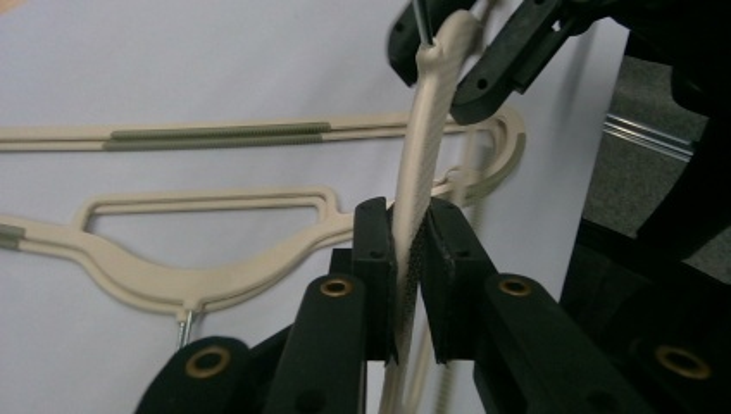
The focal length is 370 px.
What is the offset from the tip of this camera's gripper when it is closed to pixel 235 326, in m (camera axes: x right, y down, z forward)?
(-0.078, 0.057, 0.083)

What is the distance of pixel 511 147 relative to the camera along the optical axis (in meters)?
0.259

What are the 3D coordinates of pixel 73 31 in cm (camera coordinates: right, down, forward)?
(-24.9, -14.9, 31.7)

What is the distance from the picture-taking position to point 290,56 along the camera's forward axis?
31.0cm

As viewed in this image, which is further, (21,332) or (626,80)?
(626,80)

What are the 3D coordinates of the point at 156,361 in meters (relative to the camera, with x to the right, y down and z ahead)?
(-0.104, 0.078, 0.185)

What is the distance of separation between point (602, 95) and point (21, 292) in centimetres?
41.0

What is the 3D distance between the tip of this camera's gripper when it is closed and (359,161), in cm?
14.7

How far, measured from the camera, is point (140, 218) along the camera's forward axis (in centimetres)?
22.7

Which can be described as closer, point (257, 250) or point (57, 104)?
point (257, 250)

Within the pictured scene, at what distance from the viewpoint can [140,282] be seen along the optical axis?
7.93 inches

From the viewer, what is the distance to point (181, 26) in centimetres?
32.6

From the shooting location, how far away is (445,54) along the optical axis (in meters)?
0.086

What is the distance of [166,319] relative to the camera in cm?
19.5

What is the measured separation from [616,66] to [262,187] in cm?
30.7

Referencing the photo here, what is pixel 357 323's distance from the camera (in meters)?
0.061

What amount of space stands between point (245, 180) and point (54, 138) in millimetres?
137

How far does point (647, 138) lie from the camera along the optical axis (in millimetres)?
1056

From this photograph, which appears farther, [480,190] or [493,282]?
[480,190]

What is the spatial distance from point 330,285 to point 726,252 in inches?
46.09

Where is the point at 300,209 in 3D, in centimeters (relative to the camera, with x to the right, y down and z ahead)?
(-4.0, 0.2, 23.4)

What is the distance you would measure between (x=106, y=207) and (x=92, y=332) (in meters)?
0.076

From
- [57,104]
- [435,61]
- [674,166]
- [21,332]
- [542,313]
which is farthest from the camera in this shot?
[674,166]

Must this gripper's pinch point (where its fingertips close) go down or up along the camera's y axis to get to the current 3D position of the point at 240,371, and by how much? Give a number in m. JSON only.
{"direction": "down", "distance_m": 0.017}

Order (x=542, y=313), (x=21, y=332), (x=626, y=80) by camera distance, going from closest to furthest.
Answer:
1. (x=542, y=313)
2. (x=21, y=332)
3. (x=626, y=80)

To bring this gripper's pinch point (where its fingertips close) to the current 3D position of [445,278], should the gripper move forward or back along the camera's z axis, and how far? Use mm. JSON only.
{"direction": "back", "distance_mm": 37}

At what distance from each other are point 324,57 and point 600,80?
22.8cm
